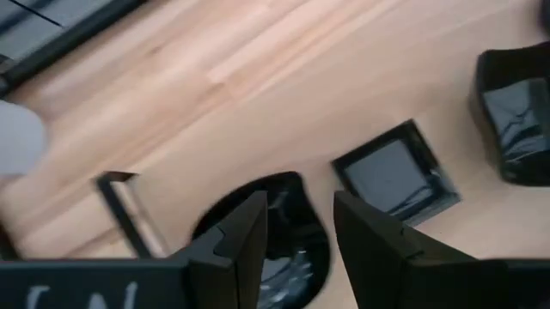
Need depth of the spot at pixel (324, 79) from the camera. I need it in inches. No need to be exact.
8
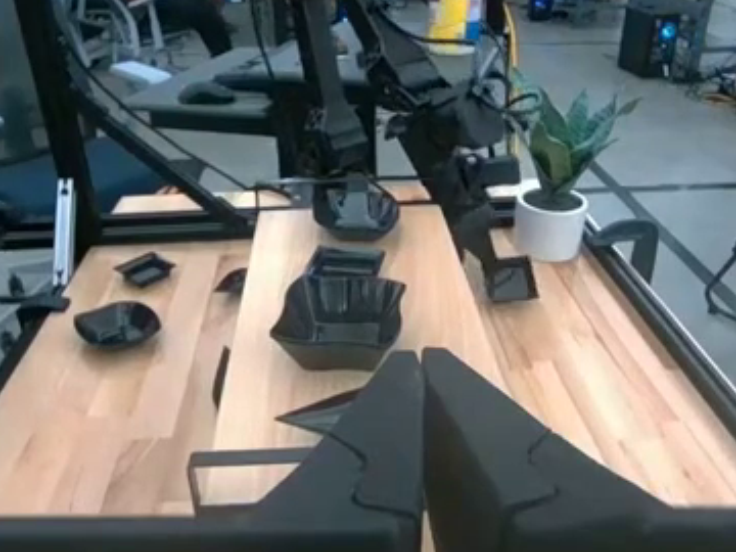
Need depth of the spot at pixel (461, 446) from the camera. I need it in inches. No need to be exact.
3
